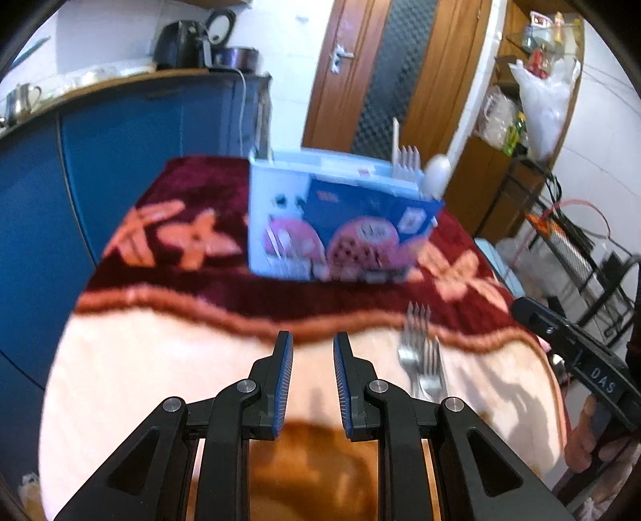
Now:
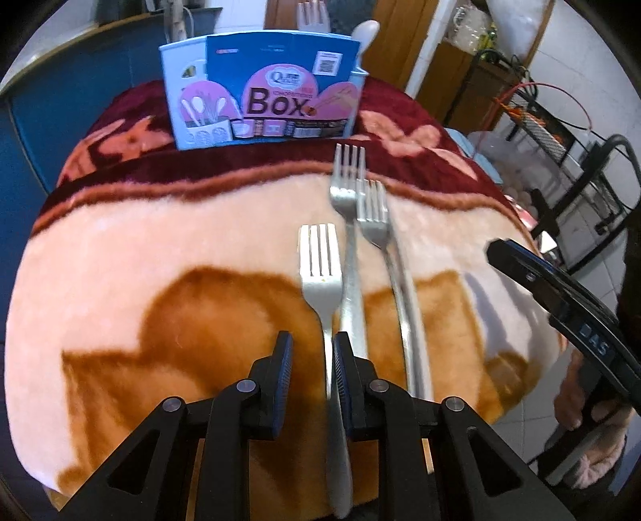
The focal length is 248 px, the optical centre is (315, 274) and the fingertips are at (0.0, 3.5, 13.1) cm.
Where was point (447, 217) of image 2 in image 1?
[483, 361]
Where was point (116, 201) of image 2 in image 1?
[190, 322]
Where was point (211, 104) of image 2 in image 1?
[297, 241]
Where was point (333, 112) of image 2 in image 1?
[402, 260]
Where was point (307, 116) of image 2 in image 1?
[382, 265]
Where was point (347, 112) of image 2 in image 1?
[413, 260]
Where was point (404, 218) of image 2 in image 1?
[452, 370]
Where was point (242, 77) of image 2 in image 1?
[334, 223]
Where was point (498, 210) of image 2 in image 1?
[523, 341]
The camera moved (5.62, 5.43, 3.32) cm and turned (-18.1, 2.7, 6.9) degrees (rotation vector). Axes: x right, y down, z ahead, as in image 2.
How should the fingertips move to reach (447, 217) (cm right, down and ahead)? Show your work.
Same point in image 1: (483, 361)
Lens distortion: too large to triangulate
Depth by eye ~ 19.8 cm
Right of the camera ~ 12.0 cm
Down from the camera ~ -5.2 cm
Offset = (right, down, depth) - fingertips = (12.0, -5.2, 19.8) - (0.0, 3.5, 13.1) = (12.0, -8.7, 6.7) cm
Would closing now pinch that exact spot? no
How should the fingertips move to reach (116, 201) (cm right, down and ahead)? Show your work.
Same point in image 1: (190, 322)
Lens distortion: too large to triangulate
Depth by eye ~ 15.0 cm
Right of the camera ~ -16.5 cm
Down from the camera ~ -6.0 cm
Offset = (right, down, depth) - fingertips = (-16.5, -6.0, 15.0) - (0.0, 3.5, 13.1) = (-16.5, -9.5, 1.9) cm
Would closing now pinch that exact spot? no
